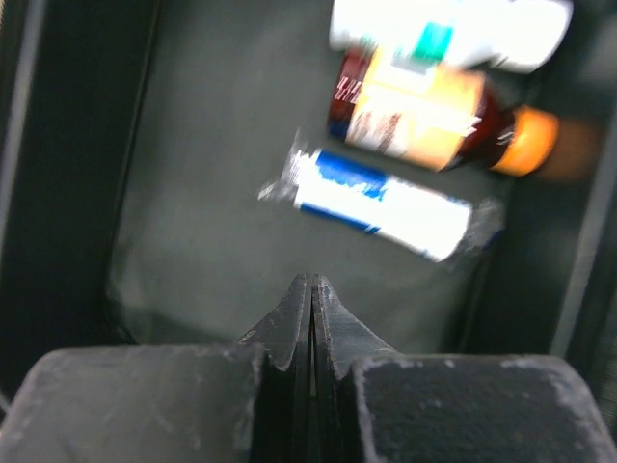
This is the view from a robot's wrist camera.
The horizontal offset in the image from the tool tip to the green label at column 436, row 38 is 5.4 cm to the right.
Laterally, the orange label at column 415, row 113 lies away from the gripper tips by 4.3 cm to the right.
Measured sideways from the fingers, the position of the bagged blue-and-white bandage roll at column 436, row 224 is 5.8 cm to the right.
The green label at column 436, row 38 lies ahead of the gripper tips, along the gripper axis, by 9.1 cm.
